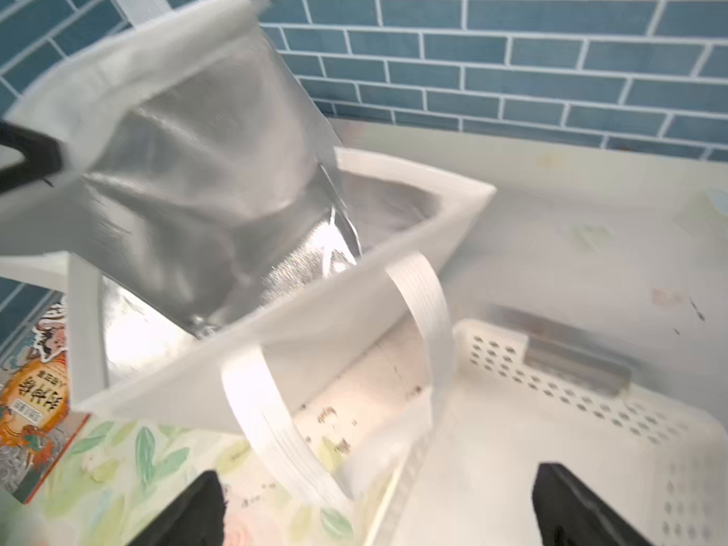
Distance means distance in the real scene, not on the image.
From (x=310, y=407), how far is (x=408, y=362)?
0.12m

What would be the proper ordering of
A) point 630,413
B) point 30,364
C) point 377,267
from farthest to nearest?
point 30,364
point 630,413
point 377,267

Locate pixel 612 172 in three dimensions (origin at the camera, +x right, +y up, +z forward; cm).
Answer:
(35.2, 13.2, 49.7)

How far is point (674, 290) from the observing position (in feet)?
1.29

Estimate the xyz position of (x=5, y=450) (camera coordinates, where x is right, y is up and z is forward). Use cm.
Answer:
(-44.5, -20.5, 44.8)

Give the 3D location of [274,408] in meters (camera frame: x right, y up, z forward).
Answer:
(-0.045, -0.064, 0.180)

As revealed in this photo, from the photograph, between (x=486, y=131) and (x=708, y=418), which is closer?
(x=708, y=418)

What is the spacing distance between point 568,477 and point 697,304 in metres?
0.44

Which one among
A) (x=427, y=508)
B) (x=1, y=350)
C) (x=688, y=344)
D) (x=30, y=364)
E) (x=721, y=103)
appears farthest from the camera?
(x=1, y=350)

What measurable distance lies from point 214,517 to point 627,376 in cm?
31.7

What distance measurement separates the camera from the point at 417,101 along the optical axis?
622mm

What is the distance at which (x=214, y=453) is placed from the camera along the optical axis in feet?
1.31

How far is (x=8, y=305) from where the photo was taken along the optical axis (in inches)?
22.67

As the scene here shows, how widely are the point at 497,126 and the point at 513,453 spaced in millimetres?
470

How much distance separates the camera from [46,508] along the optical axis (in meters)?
0.41

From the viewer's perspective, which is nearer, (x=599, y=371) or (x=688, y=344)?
(x=599, y=371)

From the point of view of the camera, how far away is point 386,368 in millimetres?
414

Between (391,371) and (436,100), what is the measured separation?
17.18 inches

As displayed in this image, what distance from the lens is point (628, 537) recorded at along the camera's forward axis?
63 mm

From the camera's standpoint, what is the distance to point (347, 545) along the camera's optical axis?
0.33 m

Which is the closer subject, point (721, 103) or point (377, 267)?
point (377, 267)

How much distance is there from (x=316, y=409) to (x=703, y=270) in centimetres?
46.9

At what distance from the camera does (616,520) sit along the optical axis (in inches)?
2.65
